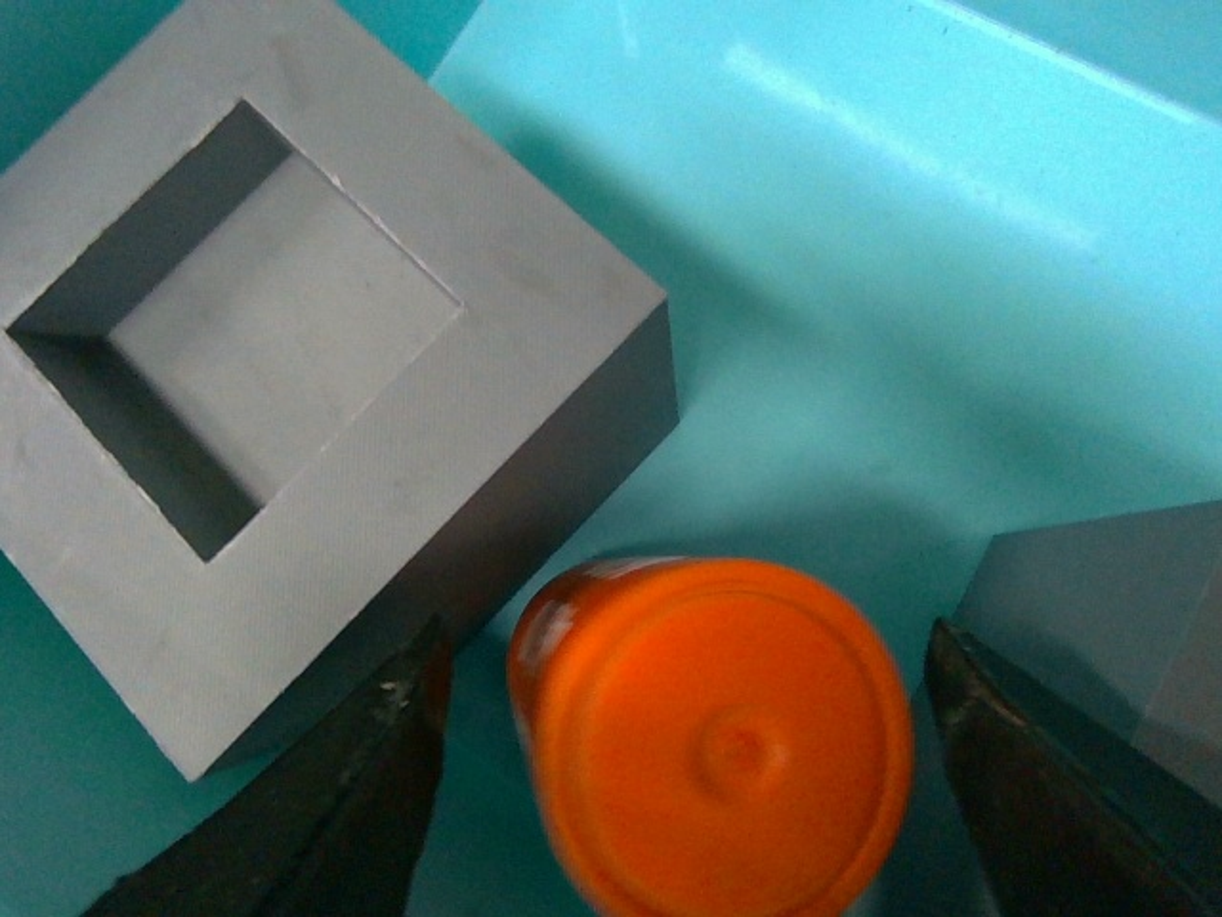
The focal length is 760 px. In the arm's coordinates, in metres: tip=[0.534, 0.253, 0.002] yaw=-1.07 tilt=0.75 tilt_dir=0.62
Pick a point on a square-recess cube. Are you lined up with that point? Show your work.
Square-recess cube: pixel (329, 371)
Where the gripper would land if lowered straight down: (672, 638)
Offset right in the picture: about -0.053 m
Offset up in the picture: about 0.040 m
Picture right, in the arm's axes = (cos(yaw), sin(yaw)) = (cos(-1.07), sin(-1.07)) = (0.480, -0.877)
Picture up, in the arm's axes = (-sin(yaw), cos(yaw)) = (0.877, 0.480)
Move = offset right * picture right + offset up * picture up = -0.053 * (0.480, -0.877) + 0.040 * (0.877, 0.480) = (0.010, 0.066) m
Goal = tip + move = (0.534, 0.253) + (0.010, 0.066) = (0.544, 0.319) m
Distance to move = sqrt(0.010^2 + 0.066^2) = 0.067 m
Lined up (within 0.02 m)? 0.067 >= 0.02, so no
